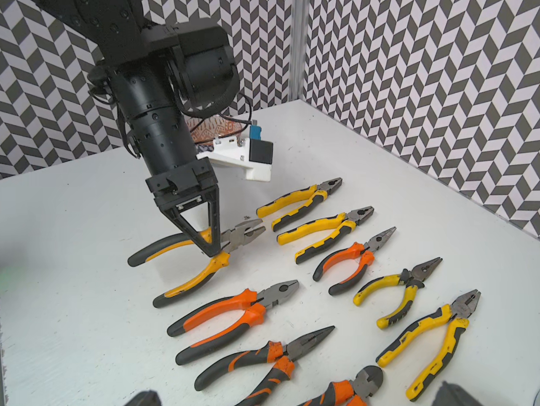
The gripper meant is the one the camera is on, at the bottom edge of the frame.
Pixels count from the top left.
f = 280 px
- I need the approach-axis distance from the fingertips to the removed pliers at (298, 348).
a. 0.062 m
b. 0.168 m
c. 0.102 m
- b.
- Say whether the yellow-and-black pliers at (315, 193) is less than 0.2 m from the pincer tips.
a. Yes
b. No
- b.
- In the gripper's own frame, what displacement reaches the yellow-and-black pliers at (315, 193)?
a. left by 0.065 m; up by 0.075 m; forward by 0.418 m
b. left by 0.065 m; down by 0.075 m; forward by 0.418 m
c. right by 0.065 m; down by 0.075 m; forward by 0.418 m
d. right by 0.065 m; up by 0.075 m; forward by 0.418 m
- c.
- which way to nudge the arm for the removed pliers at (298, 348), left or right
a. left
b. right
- b.
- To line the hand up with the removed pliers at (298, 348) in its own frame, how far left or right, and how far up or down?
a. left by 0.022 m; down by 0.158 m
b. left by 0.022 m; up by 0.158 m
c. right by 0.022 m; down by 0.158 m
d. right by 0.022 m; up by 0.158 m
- c.
